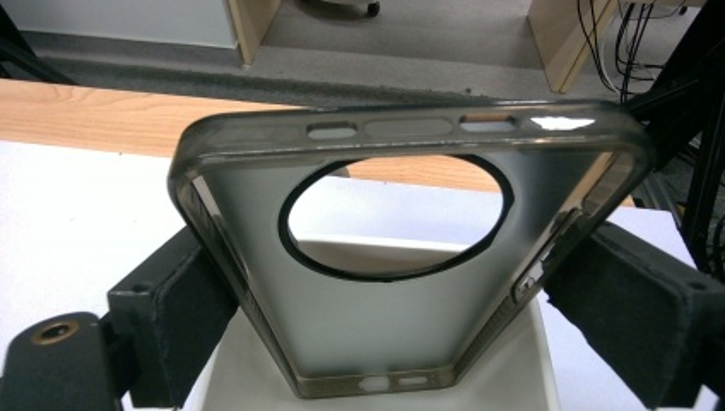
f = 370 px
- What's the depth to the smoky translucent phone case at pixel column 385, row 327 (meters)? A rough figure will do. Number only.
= 0.11
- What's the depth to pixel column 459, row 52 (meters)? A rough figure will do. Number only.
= 1.50
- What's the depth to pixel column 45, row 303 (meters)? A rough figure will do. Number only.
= 0.21
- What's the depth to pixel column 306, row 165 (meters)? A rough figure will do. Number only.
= 0.05
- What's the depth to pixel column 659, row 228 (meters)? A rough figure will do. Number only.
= 0.23
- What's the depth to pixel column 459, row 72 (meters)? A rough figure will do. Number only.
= 1.41
